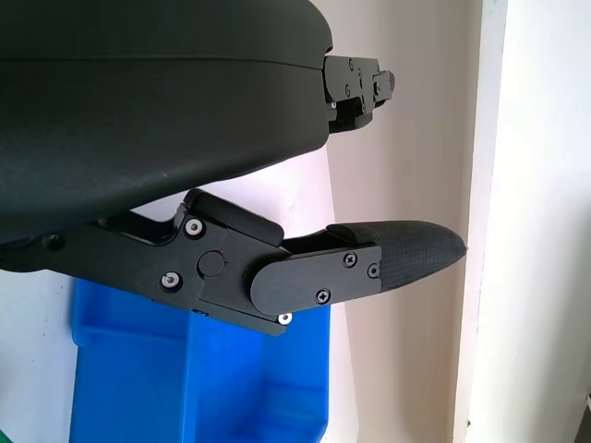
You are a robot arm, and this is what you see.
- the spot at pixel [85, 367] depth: 19.4 cm
